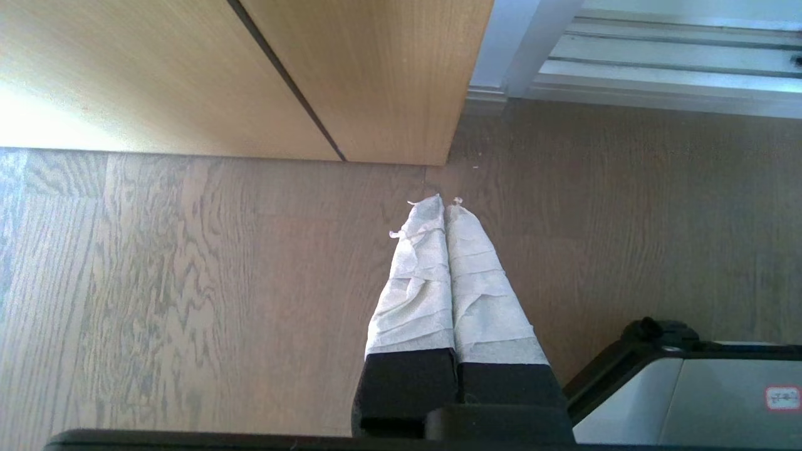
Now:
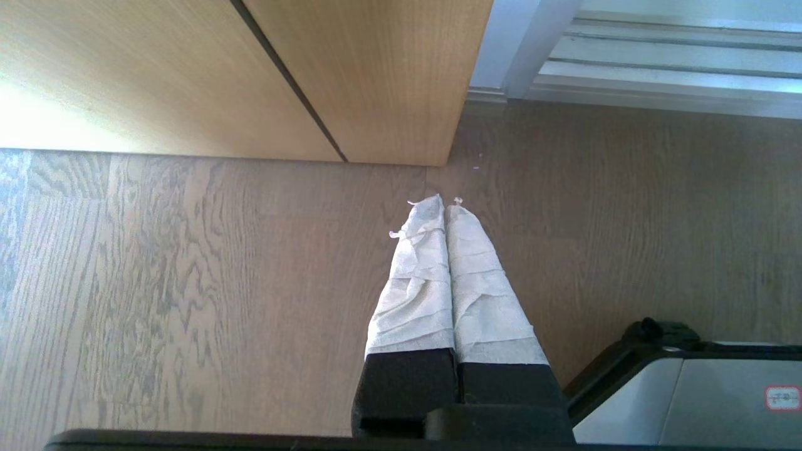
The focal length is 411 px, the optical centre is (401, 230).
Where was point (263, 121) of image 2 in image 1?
[261, 120]
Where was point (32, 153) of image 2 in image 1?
[28, 151]
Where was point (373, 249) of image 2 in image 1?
[372, 249]
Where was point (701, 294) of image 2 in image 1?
[700, 294]
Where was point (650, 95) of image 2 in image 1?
[650, 94]
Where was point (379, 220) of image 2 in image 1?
[378, 220]
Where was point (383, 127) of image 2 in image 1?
[382, 127]
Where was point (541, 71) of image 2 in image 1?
[541, 70]
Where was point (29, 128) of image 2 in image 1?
[24, 126]
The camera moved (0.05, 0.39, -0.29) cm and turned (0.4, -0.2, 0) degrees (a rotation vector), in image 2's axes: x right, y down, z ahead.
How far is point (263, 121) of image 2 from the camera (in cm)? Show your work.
Match in image 1: (261, 120)
Lens distortion: small
Corrected for the turn = (261, 120) rotated by (-0.4, 0.2, 0) degrees = (263, 123)
Parallax in y = 123 - 121 = 2 px, too small to triangulate
Depth by eye ≈ 48.6 cm
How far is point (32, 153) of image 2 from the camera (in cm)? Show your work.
Match in image 1: (28, 151)
Lens distortion: small
Corrected for the turn = (28, 151) rotated by (-0.4, 0.2, 0) degrees = (31, 154)
Parallax in x = 31 - 32 = -1 px, too small to triangulate
Depth by eye ≈ 70.4 cm
